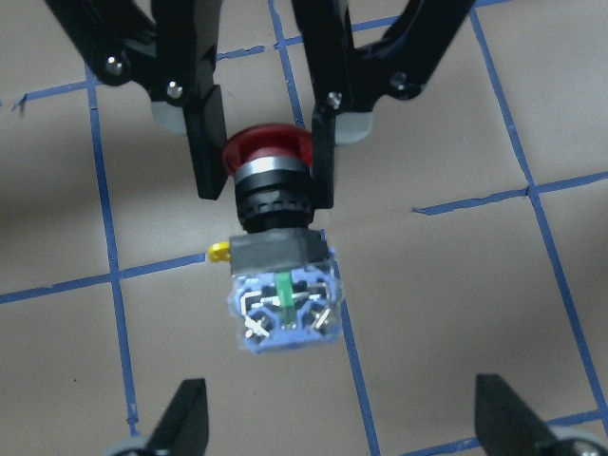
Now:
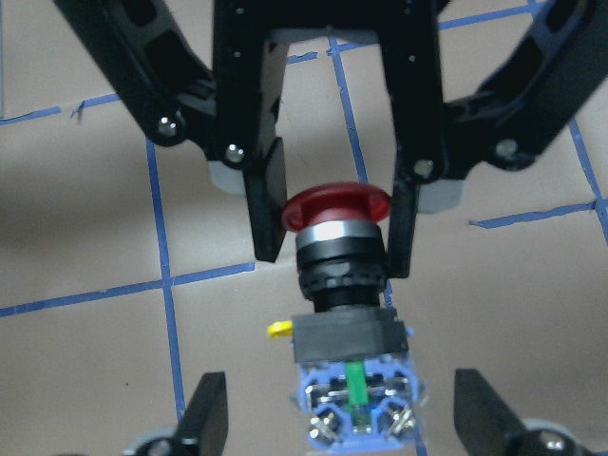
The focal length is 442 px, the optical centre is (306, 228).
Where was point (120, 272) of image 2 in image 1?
[66, 267]
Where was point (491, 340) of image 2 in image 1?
[435, 321]
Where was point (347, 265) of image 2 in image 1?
moved
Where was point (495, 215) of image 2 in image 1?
[436, 202]
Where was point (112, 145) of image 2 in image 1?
[56, 138]
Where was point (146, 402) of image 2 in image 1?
[95, 397]
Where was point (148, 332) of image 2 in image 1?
[96, 327]
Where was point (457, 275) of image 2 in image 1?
[402, 260]
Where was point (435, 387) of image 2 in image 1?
[383, 368]
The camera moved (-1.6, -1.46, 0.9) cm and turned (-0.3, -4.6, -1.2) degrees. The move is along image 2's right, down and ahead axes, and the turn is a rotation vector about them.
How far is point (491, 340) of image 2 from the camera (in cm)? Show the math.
In image 1: (435, 321)
Lens distortion: small
Corrected for the turn = (435, 321) rotated by (0.3, 4.6, 1.2) degrees = (472, 324)
Disparity in x = 472 - 491 = -19 px
Pixels from centre = 472 - 306 = 166 px
Depth = (focal length * move right - pixels from centre * move ahead) / disparity = (442 * (-1.6) - 166 * 0.9) / (-19) = (-707.2 - 149.4) / (-19) = -856.6 / (-19) = 45.1 cm
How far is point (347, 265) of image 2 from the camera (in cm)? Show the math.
In image 1: it moved, so can't triangulate
Estimated depth: about 15.0 cm
